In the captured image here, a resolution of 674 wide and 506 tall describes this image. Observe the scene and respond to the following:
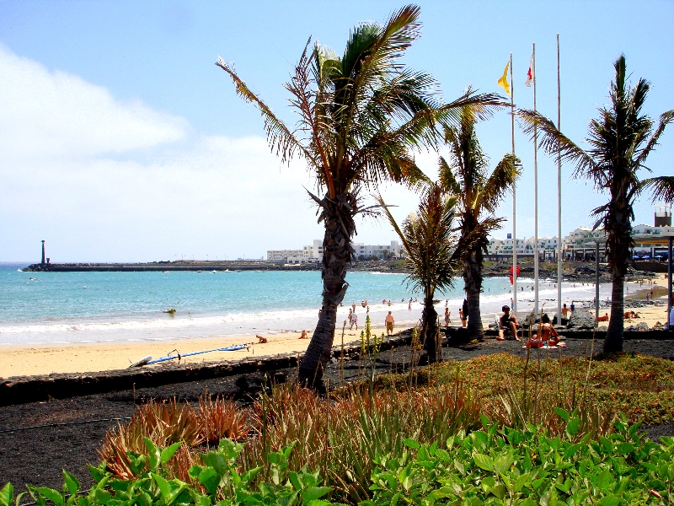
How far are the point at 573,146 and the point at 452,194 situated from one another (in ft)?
10.8

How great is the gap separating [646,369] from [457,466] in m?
7.74

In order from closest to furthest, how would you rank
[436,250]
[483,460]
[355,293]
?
1. [483,460]
2. [436,250]
3. [355,293]

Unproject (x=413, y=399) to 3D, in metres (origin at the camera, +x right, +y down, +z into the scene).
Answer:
(0.56, 1.08, 4.09)

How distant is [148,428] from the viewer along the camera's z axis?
4.85 metres

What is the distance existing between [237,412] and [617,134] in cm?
881

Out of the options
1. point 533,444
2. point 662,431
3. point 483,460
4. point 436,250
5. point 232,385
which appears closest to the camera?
point 483,460

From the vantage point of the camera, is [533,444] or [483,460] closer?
[483,460]

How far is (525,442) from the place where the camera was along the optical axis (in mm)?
2619

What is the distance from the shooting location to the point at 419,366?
1007 centimetres

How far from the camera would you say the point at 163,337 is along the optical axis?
26.0m

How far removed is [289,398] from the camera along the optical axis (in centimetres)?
462

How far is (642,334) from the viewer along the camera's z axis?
13.6 metres

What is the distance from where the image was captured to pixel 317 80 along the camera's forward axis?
8.68 m

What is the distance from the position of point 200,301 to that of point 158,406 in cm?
4633

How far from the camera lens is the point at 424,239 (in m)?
11.3

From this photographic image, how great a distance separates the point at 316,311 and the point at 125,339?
57.9ft

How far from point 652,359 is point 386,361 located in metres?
4.62

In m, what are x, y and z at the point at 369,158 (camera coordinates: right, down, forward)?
(0.50, -1.46, 8.57)

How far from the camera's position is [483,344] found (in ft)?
42.8

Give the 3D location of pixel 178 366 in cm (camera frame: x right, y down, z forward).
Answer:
(-243, 173, 847)

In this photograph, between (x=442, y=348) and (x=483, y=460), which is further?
(x=442, y=348)
